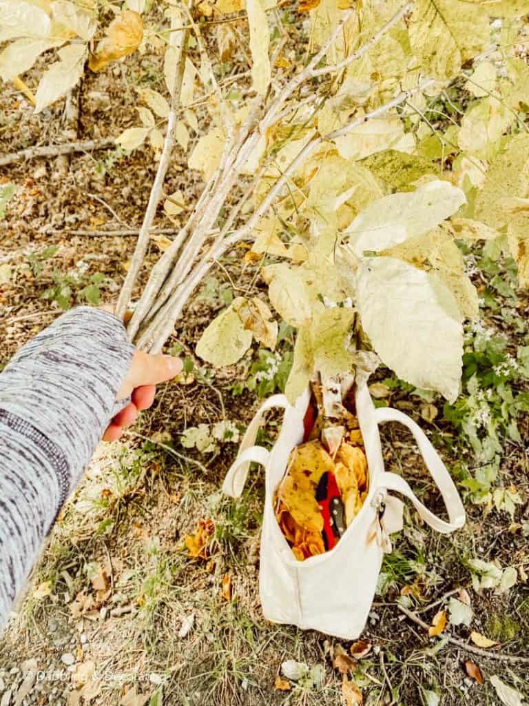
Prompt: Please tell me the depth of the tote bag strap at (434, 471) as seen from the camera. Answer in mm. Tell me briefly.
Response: The depth of the tote bag strap at (434, 471) is 1026mm.

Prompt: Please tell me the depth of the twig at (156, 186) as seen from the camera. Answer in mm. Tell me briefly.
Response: The depth of the twig at (156, 186) is 694mm.

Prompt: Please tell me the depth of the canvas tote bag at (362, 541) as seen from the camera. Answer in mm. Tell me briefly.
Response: The depth of the canvas tote bag at (362, 541) is 965mm.

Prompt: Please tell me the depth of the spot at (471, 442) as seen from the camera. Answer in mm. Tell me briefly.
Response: The depth of the spot at (471, 442) is 1269mm.

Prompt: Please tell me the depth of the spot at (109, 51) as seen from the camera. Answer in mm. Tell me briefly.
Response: The depth of the spot at (109, 51) is 545mm.

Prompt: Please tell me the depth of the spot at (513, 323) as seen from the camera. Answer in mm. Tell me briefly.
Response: The depth of the spot at (513, 323) is 1423mm.

